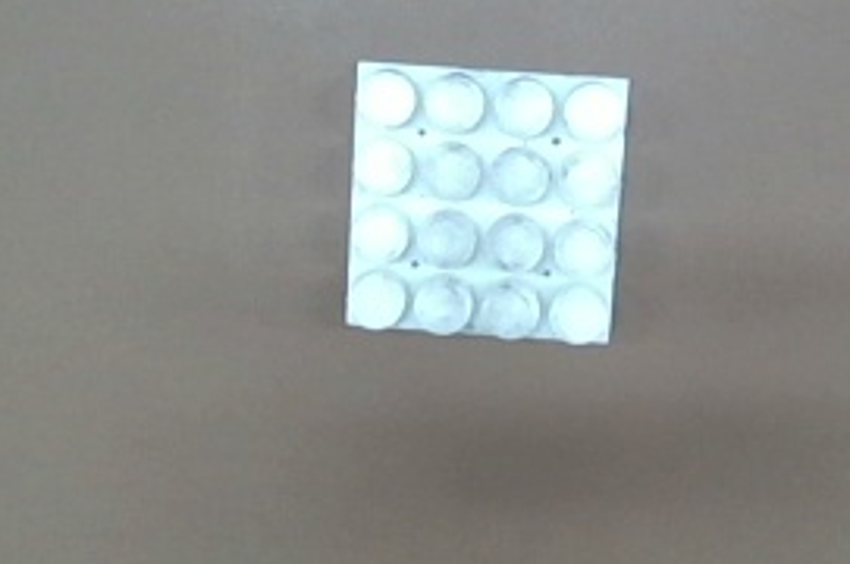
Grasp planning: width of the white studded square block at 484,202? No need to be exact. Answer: 5 inches
